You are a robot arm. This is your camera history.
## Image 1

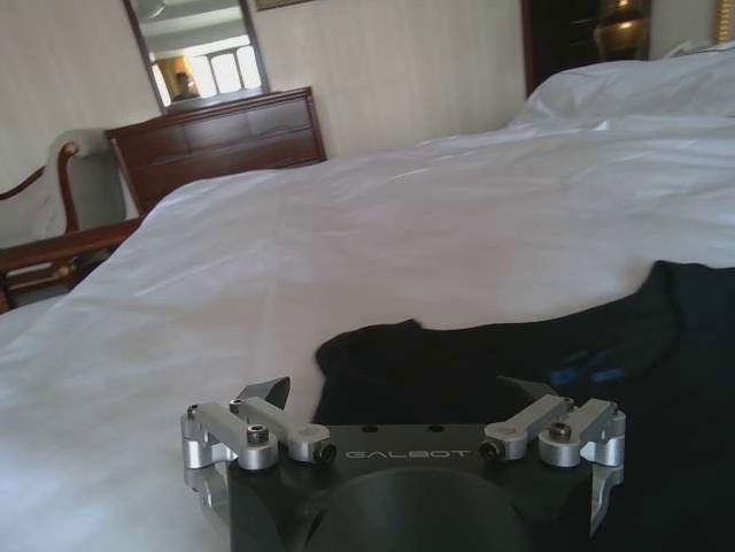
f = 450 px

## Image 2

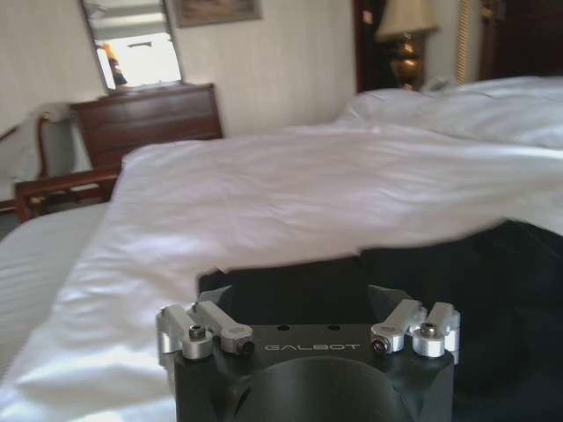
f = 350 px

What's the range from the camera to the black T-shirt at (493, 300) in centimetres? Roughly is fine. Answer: about 35 centimeters
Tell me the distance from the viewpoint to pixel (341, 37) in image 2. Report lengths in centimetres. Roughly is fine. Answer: about 357 centimeters
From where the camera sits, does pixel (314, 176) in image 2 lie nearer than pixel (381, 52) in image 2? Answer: yep
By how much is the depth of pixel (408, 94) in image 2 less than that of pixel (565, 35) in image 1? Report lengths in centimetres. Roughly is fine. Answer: 146 centimeters
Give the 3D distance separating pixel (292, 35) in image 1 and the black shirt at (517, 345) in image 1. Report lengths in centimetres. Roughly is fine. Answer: about 310 centimeters
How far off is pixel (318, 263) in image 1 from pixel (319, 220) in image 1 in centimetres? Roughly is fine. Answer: about 17 centimeters
